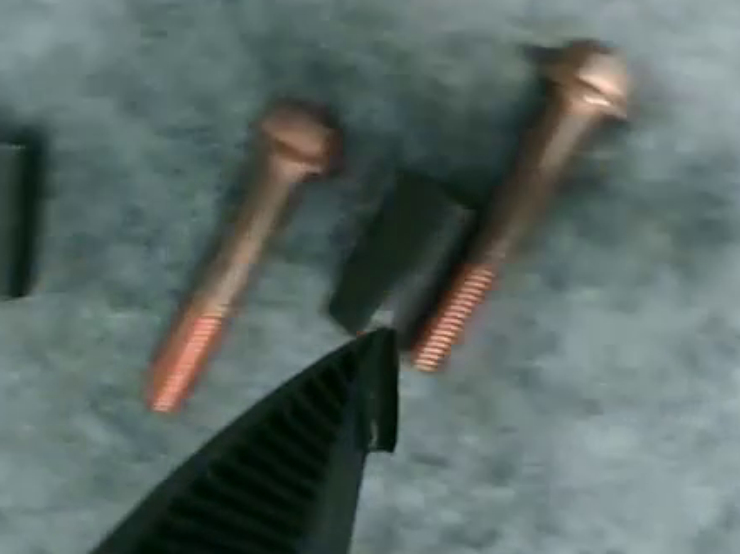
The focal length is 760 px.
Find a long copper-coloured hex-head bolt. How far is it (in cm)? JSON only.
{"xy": [299, 141], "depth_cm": 14.7}
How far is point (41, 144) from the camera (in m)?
0.16
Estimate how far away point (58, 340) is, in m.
0.17
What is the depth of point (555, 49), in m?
0.15
